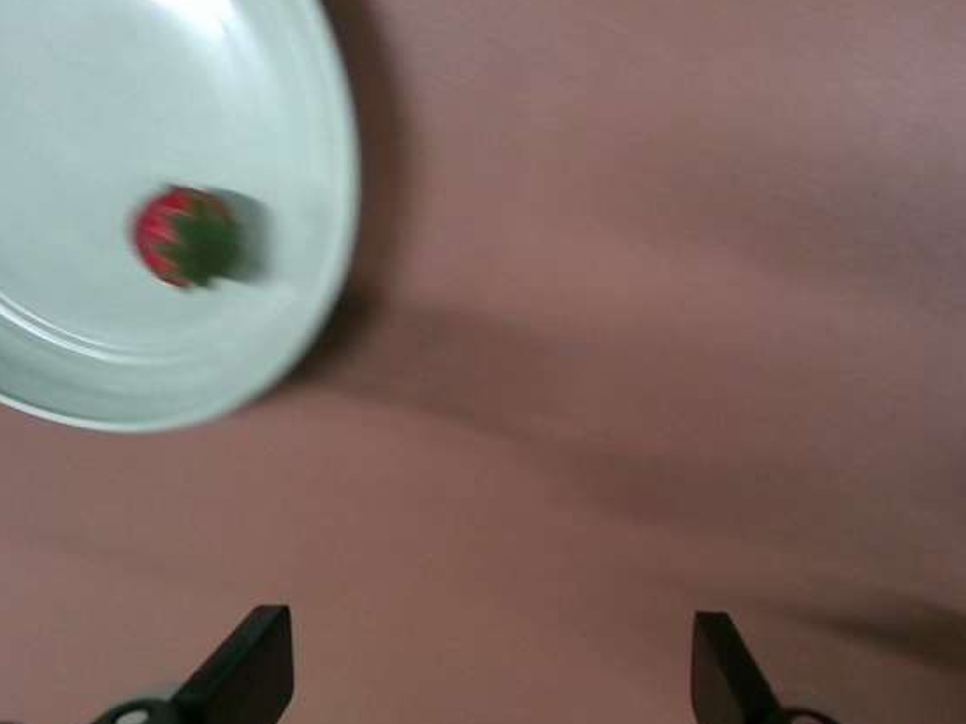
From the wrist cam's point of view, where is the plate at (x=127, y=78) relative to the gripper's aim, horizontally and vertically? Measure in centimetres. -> left by 11.8 centimeters / up by 15.6 centimeters
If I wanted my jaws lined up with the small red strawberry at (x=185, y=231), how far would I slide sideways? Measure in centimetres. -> left by 9.8 centimeters
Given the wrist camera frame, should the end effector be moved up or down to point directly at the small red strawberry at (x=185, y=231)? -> up
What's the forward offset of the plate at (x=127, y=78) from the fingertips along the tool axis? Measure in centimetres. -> roughly 6.0 centimeters
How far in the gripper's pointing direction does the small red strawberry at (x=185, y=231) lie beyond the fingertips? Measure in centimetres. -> roughly 5.5 centimeters
